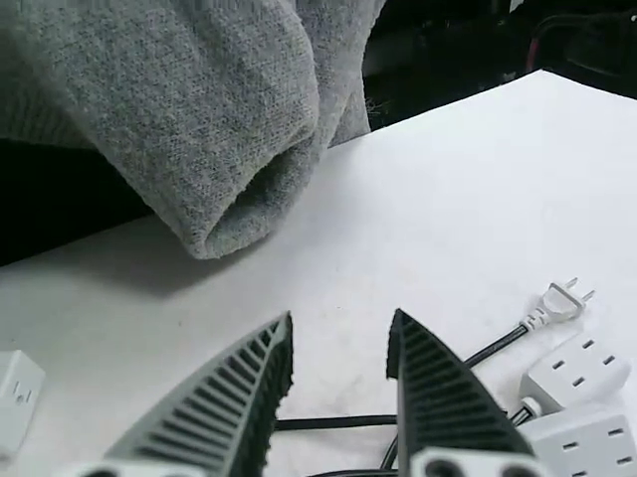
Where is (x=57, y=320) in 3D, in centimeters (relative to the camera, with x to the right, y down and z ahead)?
(-14.4, 4.9, 25.7)

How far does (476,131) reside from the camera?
0.39 m

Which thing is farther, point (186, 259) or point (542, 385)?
point (186, 259)

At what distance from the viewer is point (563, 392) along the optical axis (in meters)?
0.20

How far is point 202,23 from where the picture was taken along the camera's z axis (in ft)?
0.76

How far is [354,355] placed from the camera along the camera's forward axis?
0.780 feet

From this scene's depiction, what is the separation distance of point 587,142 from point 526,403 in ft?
0.88

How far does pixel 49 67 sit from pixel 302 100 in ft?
0.42

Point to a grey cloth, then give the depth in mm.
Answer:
(190,110), 244 mm

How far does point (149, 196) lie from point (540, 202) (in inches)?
10.54

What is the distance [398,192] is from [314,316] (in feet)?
0.42

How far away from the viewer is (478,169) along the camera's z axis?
0.35 metres

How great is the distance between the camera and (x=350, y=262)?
28.4cm

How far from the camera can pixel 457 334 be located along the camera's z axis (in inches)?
9.73

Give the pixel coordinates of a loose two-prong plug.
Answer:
(559, 301)

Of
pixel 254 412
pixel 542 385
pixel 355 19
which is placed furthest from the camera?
pixel 355 19

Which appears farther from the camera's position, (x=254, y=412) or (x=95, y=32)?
(x=95, y=32)

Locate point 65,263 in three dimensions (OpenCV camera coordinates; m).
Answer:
(-0.158, 0.019, 0.291)

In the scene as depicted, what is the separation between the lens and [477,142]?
0.38m
